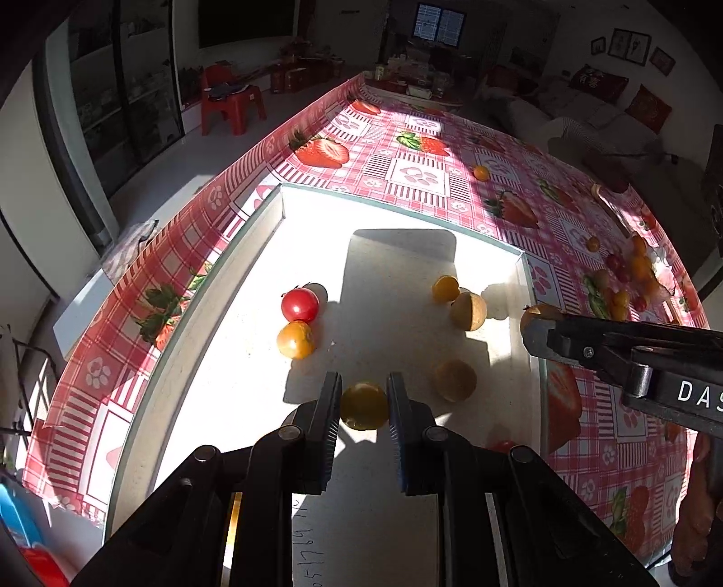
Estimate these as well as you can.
The z-distance from the camera to the spot at column 166, row 154 is 129.0 cm.
distance from the spot at column 231, row 108 to the spot at column 184, row 398 is roughly 198.6 cm
The camera is separated from the spot at column 184, row 398 by 13.2 cm.
From the lens, the spot at column 263, row 440 is about 7.3 cm away.
From the look of it, the spot at column 395, row 503 is 11.9 cm from the camera.
Seen from the camera, of the spot at column 288, row 157 and the spot at column 231, row 108 the further one is the spot at column 231, row 108.
